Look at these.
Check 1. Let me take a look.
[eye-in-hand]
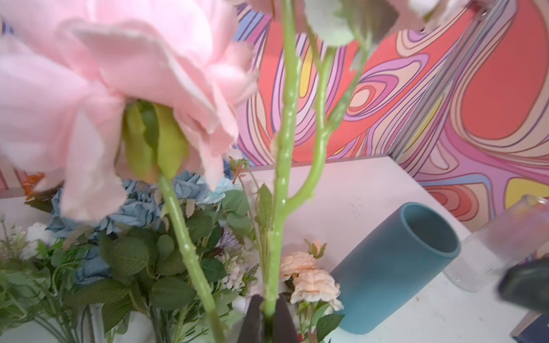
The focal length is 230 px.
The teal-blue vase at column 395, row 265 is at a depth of 28cm.
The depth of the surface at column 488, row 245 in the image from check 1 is 45cm.
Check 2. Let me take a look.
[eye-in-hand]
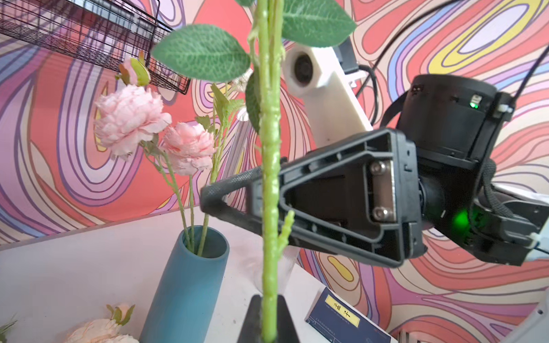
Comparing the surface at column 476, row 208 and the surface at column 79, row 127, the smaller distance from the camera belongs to the surface at column 476, row 208.
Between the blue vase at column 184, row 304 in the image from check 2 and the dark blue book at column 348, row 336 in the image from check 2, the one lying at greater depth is the dark blue book.
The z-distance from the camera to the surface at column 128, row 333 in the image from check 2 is 37cm.
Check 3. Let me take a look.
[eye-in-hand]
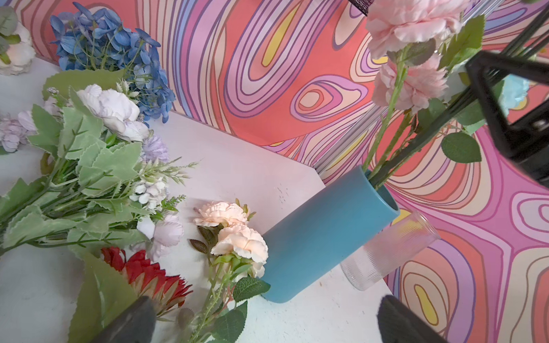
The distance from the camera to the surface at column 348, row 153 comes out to 88cm.
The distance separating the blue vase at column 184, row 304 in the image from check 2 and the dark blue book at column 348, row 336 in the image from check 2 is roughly 43cm.
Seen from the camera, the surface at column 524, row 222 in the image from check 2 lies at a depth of 19cm.
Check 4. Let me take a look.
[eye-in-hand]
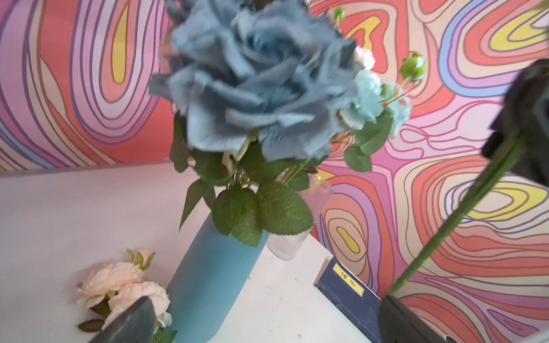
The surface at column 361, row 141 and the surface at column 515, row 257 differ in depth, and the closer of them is the surface at column 361, row 141.
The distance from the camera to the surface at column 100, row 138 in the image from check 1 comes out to 6cm.
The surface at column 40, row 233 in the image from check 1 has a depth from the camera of 27cm.
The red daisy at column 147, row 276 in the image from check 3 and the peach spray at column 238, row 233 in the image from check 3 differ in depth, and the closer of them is the red daisy.
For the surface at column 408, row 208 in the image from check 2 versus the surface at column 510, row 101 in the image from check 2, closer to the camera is the surface at column 408, row 208 in the image from check 2.
